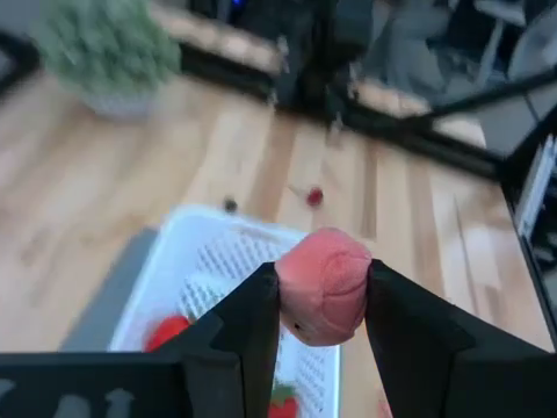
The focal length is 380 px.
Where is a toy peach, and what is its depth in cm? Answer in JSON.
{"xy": [324, 286], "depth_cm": 9.7}
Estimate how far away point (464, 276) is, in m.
0.481
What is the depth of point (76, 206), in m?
0.391
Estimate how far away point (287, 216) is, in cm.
46.3
